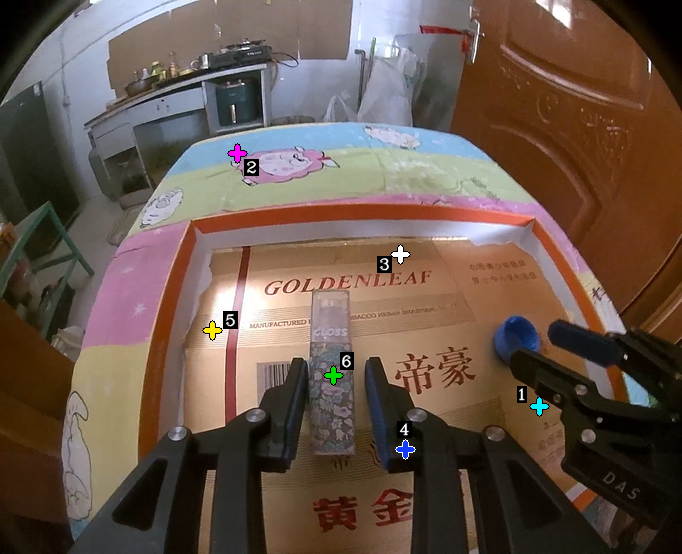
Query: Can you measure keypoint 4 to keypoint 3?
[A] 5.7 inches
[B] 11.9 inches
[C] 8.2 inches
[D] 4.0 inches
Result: A
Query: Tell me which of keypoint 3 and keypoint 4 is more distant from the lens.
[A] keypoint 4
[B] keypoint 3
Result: B
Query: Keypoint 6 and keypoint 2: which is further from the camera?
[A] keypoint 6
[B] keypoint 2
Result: B
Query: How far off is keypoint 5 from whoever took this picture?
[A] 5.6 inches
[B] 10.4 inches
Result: A
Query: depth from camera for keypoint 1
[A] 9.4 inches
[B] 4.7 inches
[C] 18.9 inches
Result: B
